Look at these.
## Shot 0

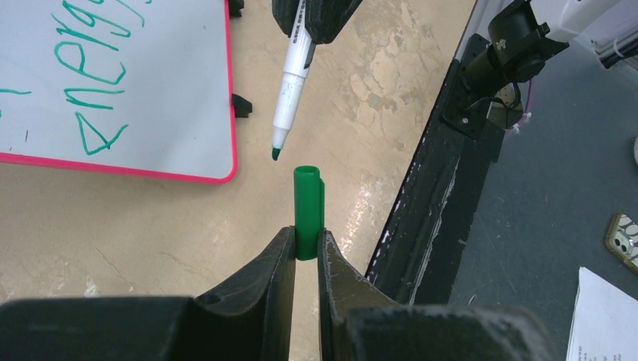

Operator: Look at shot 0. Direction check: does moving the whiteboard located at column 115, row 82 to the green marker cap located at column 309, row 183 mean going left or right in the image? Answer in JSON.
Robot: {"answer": "right"}
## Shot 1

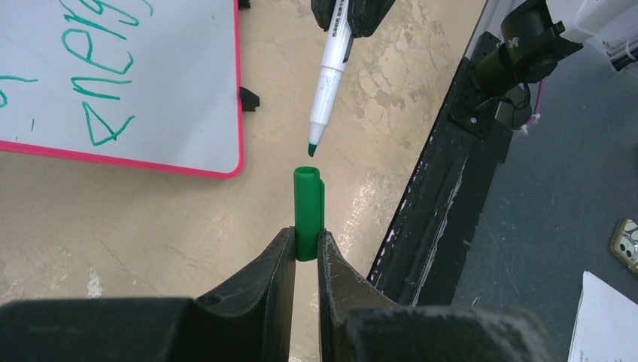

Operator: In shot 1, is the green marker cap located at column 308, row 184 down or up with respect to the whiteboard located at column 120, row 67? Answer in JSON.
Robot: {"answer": "down"}
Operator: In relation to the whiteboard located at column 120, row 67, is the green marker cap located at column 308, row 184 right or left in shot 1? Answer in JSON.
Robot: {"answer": "right"}
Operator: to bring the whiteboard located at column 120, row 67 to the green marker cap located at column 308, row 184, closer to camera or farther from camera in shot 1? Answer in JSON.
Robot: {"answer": "closer"}
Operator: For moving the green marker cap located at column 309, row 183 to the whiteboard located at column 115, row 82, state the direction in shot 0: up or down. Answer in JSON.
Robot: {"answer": "up"}
